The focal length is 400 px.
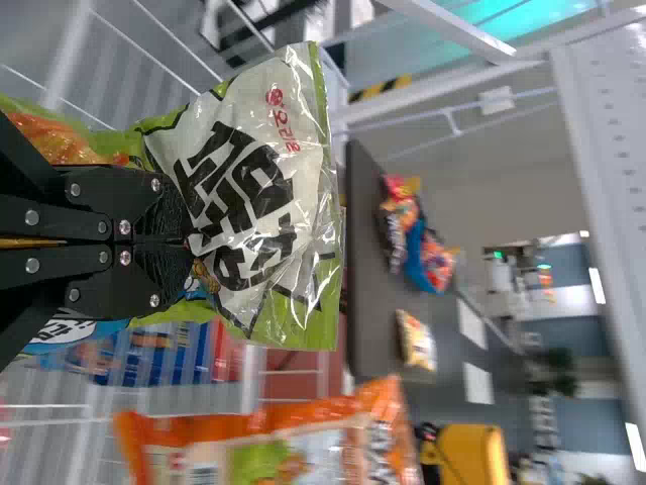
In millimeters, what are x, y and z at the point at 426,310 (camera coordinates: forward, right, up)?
(1660, 412, -295)

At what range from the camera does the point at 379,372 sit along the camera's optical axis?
45.75 inches

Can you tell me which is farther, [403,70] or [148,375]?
[403,70]

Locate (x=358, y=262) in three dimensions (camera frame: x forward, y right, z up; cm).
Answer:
(117.7, 9.2, -6.5)

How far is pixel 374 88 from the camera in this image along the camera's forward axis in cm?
213.0

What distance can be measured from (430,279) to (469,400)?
4.563m

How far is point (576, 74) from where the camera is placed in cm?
35.5

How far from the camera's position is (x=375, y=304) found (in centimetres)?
122.5

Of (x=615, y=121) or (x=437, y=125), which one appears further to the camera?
(x=437, y=125)

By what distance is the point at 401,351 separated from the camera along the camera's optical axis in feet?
4.382

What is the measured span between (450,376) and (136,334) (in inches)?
193.60

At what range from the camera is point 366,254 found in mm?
1240

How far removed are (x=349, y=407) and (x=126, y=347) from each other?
234 millimetres

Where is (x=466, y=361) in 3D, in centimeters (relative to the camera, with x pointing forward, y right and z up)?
(563.5, 198.0, -172.5)

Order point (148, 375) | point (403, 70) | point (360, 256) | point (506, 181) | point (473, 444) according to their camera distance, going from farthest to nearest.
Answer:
1. point (473, 444)
2. point (403, 70)
3. point (506, 181)
4. point (360, 256)
5. point (148, 375)

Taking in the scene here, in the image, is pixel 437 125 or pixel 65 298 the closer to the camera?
pixel 65 298

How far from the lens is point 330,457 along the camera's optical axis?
299 millimetres

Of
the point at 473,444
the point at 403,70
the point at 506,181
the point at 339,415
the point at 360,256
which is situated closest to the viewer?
the point at 339,415

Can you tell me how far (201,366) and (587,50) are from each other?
0.485m

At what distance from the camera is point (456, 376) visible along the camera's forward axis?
498.4 centimetres

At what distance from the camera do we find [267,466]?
28.8 cm

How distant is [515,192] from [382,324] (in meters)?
0.935

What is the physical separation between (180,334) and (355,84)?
206.9cm
